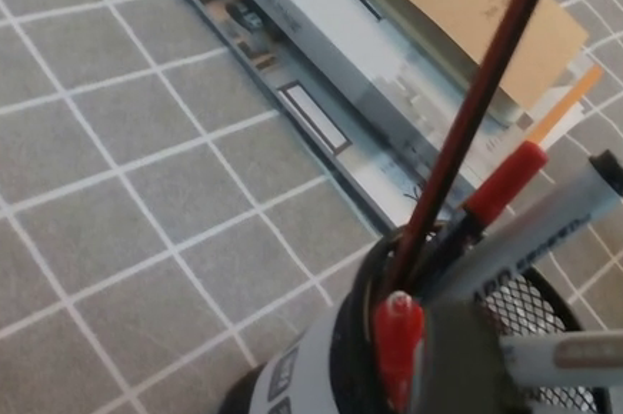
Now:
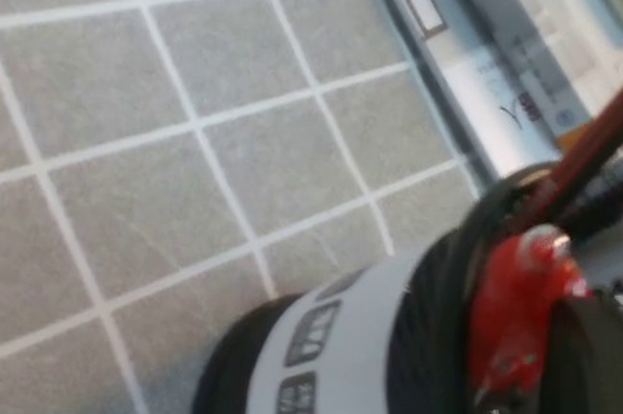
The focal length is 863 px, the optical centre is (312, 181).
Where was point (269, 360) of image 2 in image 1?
[257, 402]
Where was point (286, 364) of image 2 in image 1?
[269, 400]
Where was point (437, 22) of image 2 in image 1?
[343, 140]
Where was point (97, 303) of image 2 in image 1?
[126, 390]
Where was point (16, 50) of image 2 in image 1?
[36, 223]
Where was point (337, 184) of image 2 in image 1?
[288, 275]
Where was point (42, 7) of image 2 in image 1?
[48, 189]
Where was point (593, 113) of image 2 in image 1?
[476, 186]
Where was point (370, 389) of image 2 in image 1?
[322, 393]
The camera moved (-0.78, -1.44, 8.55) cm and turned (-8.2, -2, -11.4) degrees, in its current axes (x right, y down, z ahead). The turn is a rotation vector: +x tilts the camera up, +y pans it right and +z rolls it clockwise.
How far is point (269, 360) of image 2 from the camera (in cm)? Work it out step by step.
Same point in image 1: (257, 402)
Lens distortion: small
Corrected for the turn = (257, 402) rotated by (8.2, 2, 11.4) degrees = (259, 263)
Disparity in y = 263 - 360 = -97 px
Pixels from centre = 263 - 181 = 82 px
Depth = (focal length · move down - pixels from centre · move ahead) / disparity = (863 · (-1.44) - 82 · 8.55) / (-97) = (-1242.72 - 701.1) / (-97) = -1943.82 / (-97) = 20.0 cm
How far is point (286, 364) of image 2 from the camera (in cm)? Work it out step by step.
Same point in image 1: (269, 400)
Lens distortion: small
Corrected for the turn = (269, 400) rotated by (8.2, 2, 11.4) degrees = (270, 263)
Disparity in y = 263 - 364 = -101 px
Pixels from centre = 263 - 181 = 82 px
Depth = (focal length · move down - pixels from centre · move ahead) / disparity = (863 · (-1.44) - 82 · 8.55) / (-101) = (-1242.72 - 701.1) / (-101) = -1943.82 / (-101) = 19.2 cm
